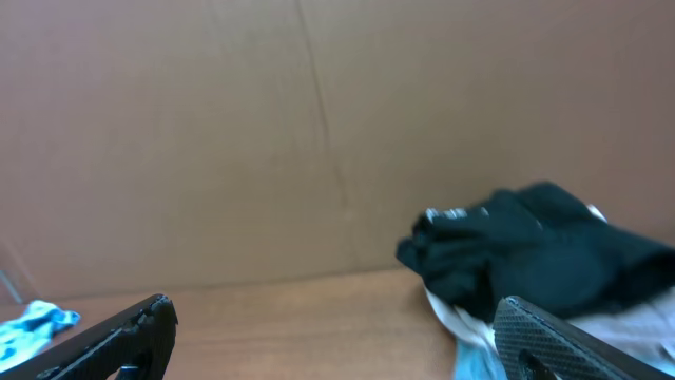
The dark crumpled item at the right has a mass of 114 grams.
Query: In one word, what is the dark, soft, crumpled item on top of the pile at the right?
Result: Cloth
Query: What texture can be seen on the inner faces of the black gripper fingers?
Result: They have a ridged texture of fine parallel lines.
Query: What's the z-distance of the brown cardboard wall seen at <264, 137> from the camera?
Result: ~583 millimetres
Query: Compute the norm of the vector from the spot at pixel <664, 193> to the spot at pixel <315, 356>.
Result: ~587 millimetres
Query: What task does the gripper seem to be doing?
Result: Picking up or sorting cloth items
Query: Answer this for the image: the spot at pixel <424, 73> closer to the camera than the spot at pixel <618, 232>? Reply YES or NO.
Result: NO
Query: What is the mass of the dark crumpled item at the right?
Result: Its mass is 114 grams.
